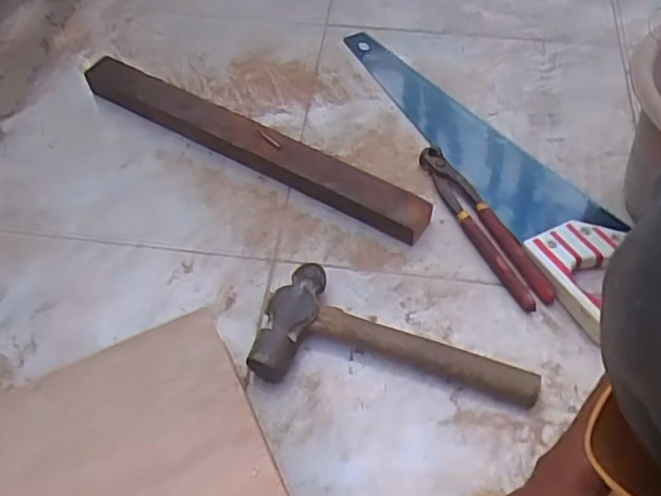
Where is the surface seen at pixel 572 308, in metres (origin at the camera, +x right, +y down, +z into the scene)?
(0.235, 0.059, 0.612)

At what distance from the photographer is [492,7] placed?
0.88 m

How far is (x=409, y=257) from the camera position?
665mm

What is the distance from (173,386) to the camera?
0.50 m

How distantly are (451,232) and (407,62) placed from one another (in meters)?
0.28

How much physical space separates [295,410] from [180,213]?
0.860 ft

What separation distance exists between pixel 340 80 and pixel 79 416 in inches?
20.55

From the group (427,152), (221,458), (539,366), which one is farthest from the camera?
(427,152)

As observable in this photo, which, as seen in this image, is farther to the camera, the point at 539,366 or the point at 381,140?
the point at 381,140

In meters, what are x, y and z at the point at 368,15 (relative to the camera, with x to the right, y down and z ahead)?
(0.057, -0.348, 0.944)

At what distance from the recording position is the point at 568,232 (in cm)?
65.3

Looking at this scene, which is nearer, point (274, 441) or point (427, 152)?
point (274, 441)

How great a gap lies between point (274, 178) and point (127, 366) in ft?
0.93

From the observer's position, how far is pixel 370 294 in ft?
2.09

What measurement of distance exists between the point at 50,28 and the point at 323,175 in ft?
1.62

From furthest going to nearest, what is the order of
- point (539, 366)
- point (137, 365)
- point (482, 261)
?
point (482, 261)
point (539, 366)
point (137, 365)

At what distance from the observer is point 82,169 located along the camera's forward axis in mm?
739

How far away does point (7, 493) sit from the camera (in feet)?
1.54

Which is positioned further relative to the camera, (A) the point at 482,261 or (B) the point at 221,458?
(A) the point at 482,261

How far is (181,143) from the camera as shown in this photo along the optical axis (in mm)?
759

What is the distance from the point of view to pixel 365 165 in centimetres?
74.1

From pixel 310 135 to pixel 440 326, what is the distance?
0.29 m

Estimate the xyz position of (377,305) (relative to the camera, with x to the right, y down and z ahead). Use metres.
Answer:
(0.046, 0.057, 0.628)
